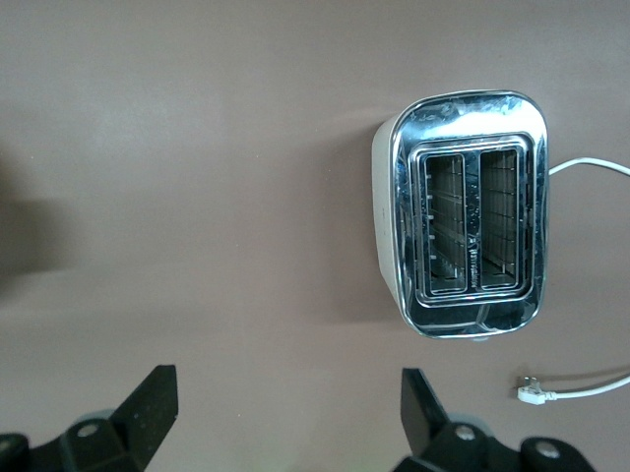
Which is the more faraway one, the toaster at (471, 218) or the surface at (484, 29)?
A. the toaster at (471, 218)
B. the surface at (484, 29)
B

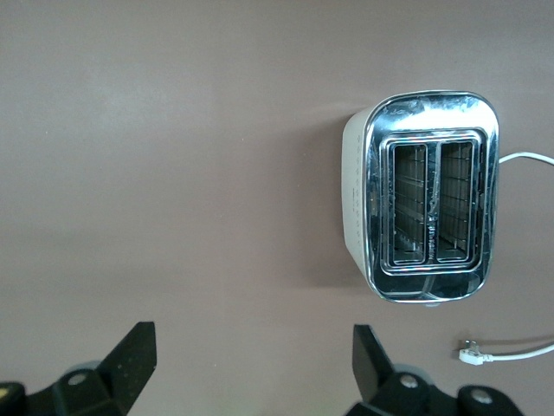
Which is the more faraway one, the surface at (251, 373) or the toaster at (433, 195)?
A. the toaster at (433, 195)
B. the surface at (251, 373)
B

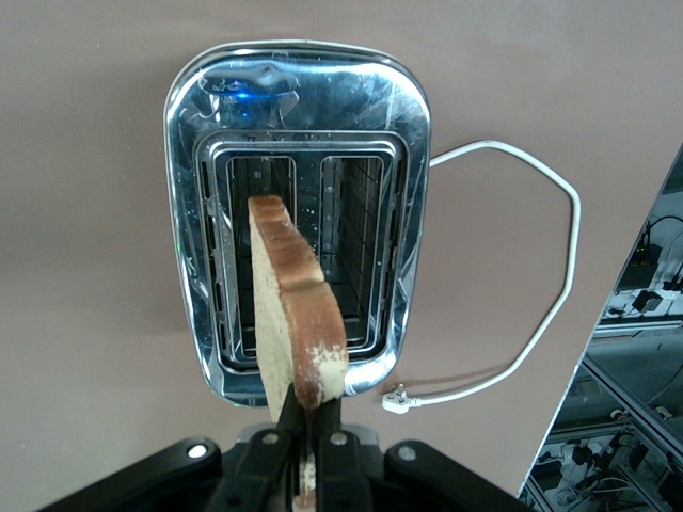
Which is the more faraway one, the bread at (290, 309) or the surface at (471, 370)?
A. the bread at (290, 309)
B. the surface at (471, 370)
B

